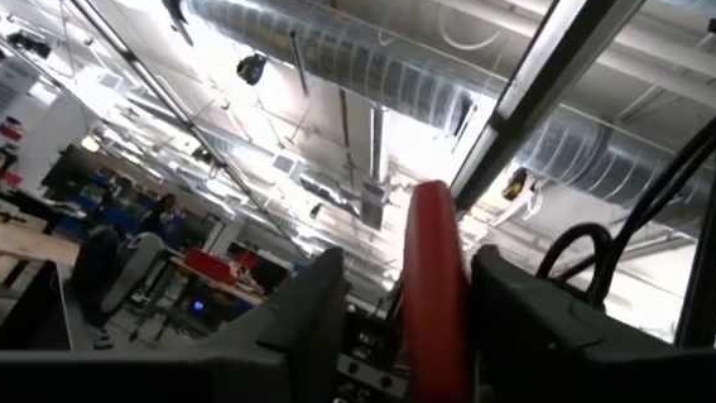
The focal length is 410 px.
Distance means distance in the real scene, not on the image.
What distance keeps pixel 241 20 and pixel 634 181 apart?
2.809m

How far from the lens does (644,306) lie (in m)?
3.995

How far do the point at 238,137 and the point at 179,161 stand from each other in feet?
2.517

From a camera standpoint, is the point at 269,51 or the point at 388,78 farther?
the point at 269,51

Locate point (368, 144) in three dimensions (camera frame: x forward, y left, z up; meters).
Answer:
(4.426, -0.112, 0.615)

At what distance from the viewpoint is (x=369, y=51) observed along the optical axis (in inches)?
99.47

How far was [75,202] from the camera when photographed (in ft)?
12.915

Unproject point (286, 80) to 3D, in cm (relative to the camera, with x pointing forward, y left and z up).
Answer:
(385.1, 67.3, 113.9)

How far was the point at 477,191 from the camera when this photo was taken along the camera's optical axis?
8.268 feet

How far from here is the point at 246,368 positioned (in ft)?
0.138

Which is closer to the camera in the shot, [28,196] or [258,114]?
[28,196]

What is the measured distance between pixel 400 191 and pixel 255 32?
2.555 metres

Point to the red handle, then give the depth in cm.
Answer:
(433, 287), 9.3 cm

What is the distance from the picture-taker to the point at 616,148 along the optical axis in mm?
2486

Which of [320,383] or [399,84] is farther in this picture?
[399,84]

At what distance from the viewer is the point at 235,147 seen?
5178 millimetres

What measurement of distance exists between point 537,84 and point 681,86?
1273mm

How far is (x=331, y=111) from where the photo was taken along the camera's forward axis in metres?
4.071
